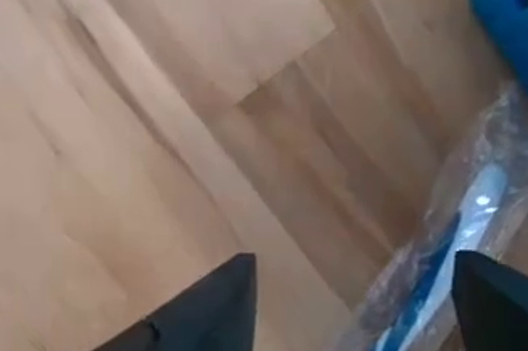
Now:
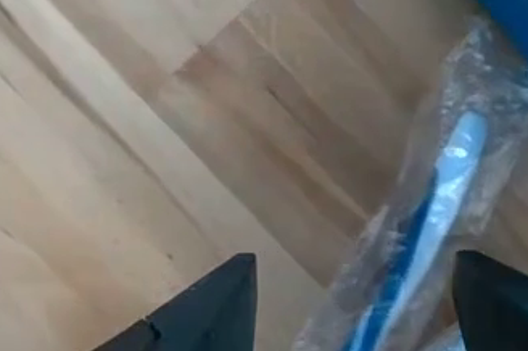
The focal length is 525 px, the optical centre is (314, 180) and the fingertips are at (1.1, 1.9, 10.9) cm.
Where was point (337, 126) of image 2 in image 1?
[375, 167]
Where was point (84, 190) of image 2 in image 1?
[143, 200]
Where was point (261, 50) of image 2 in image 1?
[314, 92]
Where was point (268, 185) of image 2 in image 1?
[308, 213]
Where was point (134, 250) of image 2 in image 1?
[184, 261]
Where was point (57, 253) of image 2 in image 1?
[114, 257]
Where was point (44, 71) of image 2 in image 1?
[117, 91]
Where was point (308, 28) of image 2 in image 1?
[357, 76]
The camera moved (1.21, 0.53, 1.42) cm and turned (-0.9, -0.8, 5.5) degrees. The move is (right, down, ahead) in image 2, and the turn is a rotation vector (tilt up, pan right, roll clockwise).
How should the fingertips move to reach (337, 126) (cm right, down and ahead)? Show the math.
In image 1: (375, 167)
Lens distortion: small
Without the rotation = (375, 167) rotated by (0.9, 0.8, -5.5) degrees = (381, 153)
Shift in x = 381 - 337 = 44 px
Pixels from centre = 381 - 314 = 67 px
Depth = (focal length × move right - pixels from centre × move ahead) / shift = (525 × 1.21 - 67 × 1.42) / 44 = (635.25 - 95.14) / 44 = 540.11 / 44 = 12.3 cm
Right of the camera = (x - centre x) × depth / focal length = (337 - 314) × 12.3 / 525 = 0.5 cm
Down from the camera = (y - centre y) × depth / focal length = (126 - 180) × 12.3 / 525 = -1.3 cm
From the fingertips = (right, down, depth) - fingertips = (0.5, -1.3, 12.3) - (1.1, 1.9, 10.9) = (-0.6, -3.2, 1.4) cm
Between the fingers? no
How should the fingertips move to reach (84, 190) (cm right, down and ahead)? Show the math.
In image 1: (143, 200)
Lens distortion: small
Without the rotation = (143, 200) rotated by (0.9, 0.8, -5.5) degrees = (153, 208)
Shift in x = 153 - 84 = 69 px
Pixels from centre = 153 - 314 = -161 px
Depth = (focal length × move right - pixels from centre × move ahead) / shift = (525 × 1.21 - (-161) × 1.42) / 69 = (635.25 - (-228.62)) / 69 = 863.87 / 69 = 12.5 cm
Right of the camera = (x - centre x) × depth / focal length = (84 - 314) × 12.5 / 525 = -5.5 cm
Down from the camera = (y - centre y) × depth / focal length = (190 - 180) × 12.5 / 525 = 0.2 cm
From the fingertips = (right, down, depth) - fingertips = (-5.5, 0.2, 12.5) - (1.1, 1.9, 10.9) = (-6.6, -1.7, 1.6) cm
Between the fingers? no
